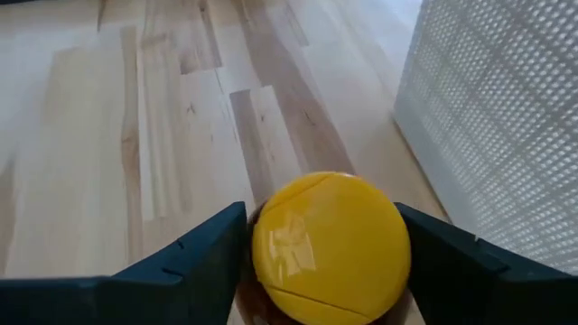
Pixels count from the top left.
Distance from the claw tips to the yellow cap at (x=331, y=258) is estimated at 3 cm.
